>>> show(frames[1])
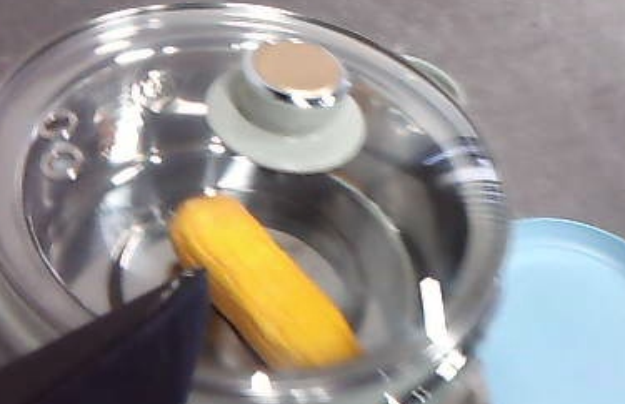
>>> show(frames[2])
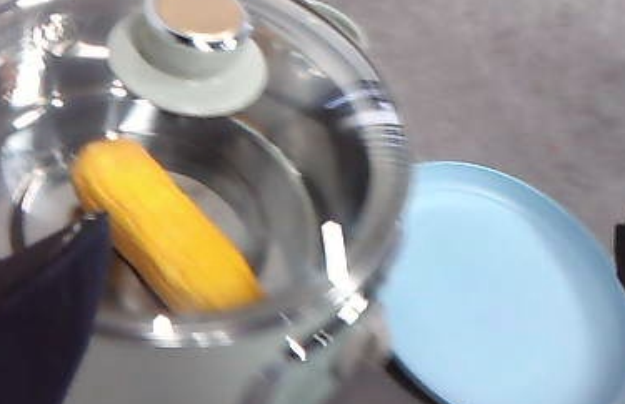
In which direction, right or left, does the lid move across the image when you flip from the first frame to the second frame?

left

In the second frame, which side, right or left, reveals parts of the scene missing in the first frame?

right

